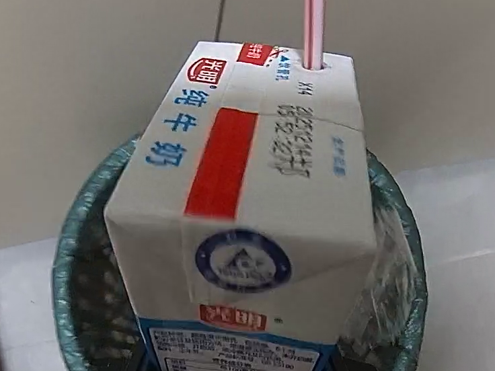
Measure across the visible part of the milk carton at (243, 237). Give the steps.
Actual size ≈ 3.8 cm
Opposite edges: (109, 231), (376, 244)
Size in pixels = √((376 − 109)² + (244 − 231)²) = 267 px
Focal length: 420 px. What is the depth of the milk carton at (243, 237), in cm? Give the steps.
Depth = focal length × actual size ÷ size in pixels = 420 × 3.8 ÷ 267 = 6.0 cm
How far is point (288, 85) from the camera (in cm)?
7.8
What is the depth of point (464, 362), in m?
0.80
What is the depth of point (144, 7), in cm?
17.4
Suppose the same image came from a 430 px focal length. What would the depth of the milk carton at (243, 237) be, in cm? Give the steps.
Depth = focal length × actual size ÷ size in pixels = 430 × 3.8 ÷ 267 = 6.1 cm
